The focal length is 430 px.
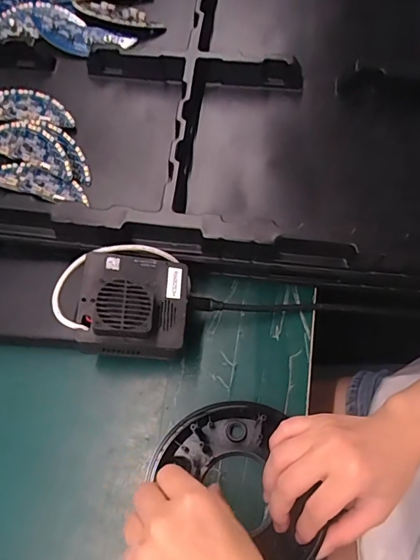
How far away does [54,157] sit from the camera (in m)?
0.388

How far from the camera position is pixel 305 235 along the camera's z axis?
0.337 m

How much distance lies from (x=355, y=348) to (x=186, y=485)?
24.46 inches

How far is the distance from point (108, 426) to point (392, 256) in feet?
0.847

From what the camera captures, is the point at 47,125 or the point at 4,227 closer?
the point at 4,227

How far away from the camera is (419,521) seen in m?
0.367

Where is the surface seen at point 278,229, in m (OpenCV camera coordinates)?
(0.054, -0.033, 0.340)

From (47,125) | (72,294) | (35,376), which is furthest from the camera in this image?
(47,125)

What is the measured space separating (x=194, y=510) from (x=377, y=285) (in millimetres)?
243

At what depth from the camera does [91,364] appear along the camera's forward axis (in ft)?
1.140

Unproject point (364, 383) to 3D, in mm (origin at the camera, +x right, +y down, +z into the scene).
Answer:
(192, 135, 505)

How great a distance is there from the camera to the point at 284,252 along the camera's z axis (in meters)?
0.350

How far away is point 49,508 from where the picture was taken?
1.001 ft

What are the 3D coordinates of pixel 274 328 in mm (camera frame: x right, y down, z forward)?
(55, 46, 357)

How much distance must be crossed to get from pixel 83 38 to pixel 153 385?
1.123 ft

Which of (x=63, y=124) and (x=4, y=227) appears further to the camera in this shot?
(x=63, y=124)

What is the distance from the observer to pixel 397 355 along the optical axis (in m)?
0.779

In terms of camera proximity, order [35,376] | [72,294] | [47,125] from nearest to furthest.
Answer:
[72,294] < [35,376] < [47,125]

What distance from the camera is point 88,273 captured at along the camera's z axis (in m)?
0.321

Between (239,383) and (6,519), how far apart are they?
202mm

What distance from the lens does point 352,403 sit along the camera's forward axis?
19.05 inches

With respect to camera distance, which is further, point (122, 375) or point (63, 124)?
point (63, 124)

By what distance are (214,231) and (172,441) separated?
6.42 inches
